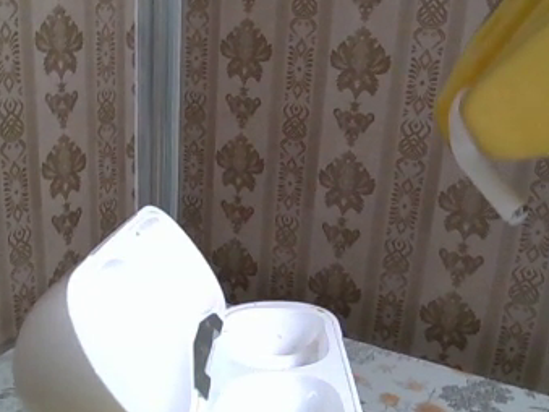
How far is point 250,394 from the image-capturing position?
0.243ft

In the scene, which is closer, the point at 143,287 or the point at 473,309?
the point at 143,287

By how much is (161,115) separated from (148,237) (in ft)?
2.420

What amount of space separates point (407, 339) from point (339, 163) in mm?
222

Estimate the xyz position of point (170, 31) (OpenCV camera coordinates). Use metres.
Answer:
(-0.126, -0.210, 0.775)

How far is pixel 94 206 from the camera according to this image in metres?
0.763

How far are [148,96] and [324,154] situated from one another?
0.779ft

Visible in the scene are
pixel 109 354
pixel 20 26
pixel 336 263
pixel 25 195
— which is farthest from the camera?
pixel 336 263

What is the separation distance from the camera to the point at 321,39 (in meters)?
0.708

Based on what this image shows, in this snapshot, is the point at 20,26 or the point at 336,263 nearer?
the point at 20,26

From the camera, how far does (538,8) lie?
0.437 ft

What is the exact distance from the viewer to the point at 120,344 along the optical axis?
0.205ft

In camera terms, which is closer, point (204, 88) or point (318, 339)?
point (318, 339)

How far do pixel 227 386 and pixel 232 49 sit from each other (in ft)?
2.353

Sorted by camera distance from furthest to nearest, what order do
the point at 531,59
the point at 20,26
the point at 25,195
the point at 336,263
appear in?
1. the point at 336,263
2. the point at 25,195
3. the point at 20,26
4. the point at 531,59

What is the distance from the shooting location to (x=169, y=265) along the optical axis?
3.44 inches

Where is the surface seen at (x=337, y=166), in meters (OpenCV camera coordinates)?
(0.072, -0.045, 0.731)

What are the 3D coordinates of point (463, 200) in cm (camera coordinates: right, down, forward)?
(20.0, -0.5, 67.4)

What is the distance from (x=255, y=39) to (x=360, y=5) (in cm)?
13.1

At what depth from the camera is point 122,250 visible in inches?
3.04

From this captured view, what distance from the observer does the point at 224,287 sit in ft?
2.777

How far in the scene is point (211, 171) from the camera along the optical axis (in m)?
0.813

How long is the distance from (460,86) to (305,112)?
1.925 feet
